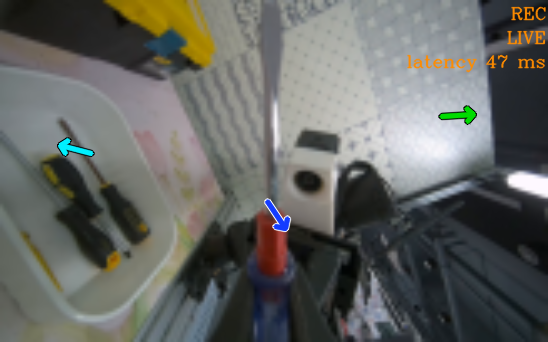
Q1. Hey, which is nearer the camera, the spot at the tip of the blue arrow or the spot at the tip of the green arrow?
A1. the spot at the tip of the blue arrow

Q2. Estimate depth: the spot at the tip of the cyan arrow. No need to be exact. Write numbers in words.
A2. two hundred fifty-three millimetres

